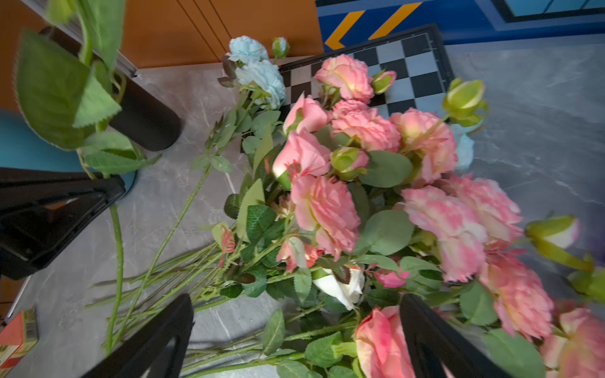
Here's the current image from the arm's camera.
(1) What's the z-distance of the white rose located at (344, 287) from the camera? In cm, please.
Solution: Approx. 22.0 cm
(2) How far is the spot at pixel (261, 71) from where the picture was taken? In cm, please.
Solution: Approx. 29.9 cm
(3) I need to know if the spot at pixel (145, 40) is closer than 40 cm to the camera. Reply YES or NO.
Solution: NO
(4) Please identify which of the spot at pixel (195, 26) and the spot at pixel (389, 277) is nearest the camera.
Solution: The spot at pixel (389, 277)
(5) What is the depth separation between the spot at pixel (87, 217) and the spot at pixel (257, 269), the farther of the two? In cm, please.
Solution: Approx. 7.1 cm
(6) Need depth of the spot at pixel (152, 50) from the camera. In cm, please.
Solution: Approx. 56.5 cm
